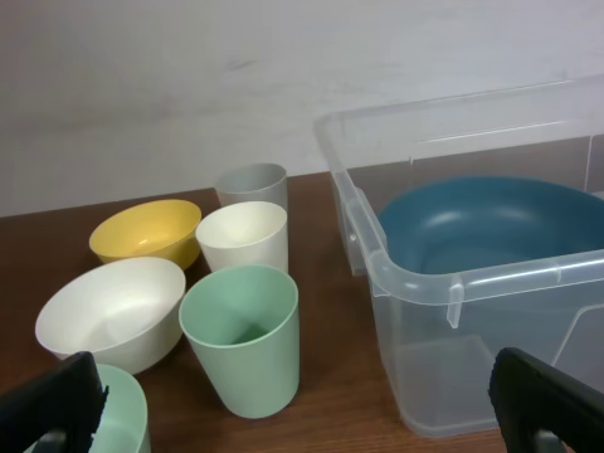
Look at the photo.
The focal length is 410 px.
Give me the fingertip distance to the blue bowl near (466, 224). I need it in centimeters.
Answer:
36.0 cm
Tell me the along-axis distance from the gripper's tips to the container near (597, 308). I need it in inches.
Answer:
3.3 in
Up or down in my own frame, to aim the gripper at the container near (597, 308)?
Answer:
down
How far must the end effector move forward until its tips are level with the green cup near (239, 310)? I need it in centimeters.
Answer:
16.8 cm
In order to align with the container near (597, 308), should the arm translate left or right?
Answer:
right
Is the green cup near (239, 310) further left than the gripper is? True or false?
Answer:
true
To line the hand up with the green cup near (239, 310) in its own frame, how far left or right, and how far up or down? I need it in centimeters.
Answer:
4.4 cm left, 11.1 cm down
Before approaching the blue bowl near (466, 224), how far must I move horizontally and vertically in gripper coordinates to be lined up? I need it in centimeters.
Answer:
16.6 cm right, 10.7 cm down
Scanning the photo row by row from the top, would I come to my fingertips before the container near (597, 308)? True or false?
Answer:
false
